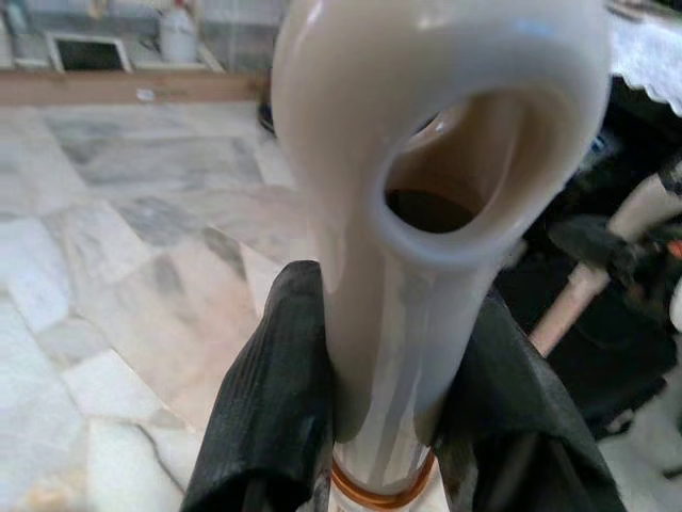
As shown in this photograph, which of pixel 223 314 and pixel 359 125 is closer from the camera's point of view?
pixel 359 125

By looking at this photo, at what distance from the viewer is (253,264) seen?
3.759ft

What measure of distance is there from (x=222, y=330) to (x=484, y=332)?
3.194 ft

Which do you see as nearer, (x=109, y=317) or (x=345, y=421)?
(x=345, y=421)

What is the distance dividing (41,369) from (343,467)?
3.194 feet

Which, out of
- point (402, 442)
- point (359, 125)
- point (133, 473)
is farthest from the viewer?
point (133, 473)

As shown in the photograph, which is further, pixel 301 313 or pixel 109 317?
pixel 109 317

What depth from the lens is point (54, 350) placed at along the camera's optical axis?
86.3 centimetres

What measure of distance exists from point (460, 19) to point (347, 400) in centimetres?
5.4

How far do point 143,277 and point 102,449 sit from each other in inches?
15.48

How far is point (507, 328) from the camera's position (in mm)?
72

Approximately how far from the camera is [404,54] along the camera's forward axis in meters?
0.047

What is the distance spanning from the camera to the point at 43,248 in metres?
1.017

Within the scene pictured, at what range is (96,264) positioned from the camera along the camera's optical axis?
102.3 cm

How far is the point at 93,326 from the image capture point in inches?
35.94

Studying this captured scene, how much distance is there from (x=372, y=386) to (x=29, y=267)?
3.809 ft

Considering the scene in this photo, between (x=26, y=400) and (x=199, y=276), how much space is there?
0.418 metres

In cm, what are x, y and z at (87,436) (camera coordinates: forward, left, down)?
(77.7, 46.6, 32.9)

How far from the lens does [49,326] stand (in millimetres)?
891

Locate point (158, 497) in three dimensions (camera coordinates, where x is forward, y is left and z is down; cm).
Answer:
(73.8, 32.2, 41.7)

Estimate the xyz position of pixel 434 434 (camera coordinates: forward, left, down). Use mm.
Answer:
(75, -15, 31)

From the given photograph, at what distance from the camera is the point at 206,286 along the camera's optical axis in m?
1.057

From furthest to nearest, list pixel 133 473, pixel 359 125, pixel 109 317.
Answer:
pixel 109 317
pixel 133 473
pixel 359 125
